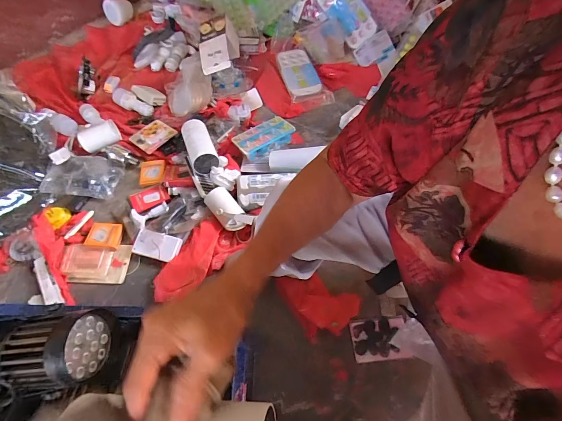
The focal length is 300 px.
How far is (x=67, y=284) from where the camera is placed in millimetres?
786

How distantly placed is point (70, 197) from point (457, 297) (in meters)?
1.047

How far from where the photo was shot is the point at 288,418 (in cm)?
66.8

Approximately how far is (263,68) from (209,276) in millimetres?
866

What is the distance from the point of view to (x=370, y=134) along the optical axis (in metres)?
0.299

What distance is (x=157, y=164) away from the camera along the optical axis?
96.1 centimetres

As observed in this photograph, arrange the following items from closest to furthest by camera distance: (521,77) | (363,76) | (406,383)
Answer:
(521,77) → (406,383) → (363,76)

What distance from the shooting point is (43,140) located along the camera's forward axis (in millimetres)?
948

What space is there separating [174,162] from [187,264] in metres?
0.346

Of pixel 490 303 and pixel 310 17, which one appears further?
pixel 310 17

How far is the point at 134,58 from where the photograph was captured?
118.0 cm

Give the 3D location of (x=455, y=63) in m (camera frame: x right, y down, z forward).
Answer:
(0.127, -0.107, 0.222)

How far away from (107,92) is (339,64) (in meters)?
0.895

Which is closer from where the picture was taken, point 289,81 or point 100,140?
point 100,140

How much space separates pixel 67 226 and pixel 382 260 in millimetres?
858

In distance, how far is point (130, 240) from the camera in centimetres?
85.6

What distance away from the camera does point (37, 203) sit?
0.872 m

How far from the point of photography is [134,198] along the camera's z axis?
89.7 centimetres

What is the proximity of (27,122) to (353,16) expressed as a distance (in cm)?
123.2

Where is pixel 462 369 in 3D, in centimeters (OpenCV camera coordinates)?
(16.9, 14.8, 28.3)

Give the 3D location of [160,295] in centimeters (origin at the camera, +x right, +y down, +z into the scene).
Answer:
(-30.6, 21.6, 77.2)

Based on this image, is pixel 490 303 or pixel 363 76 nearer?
pixel 490 303

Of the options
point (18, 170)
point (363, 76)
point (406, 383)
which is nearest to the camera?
point (406, 383)
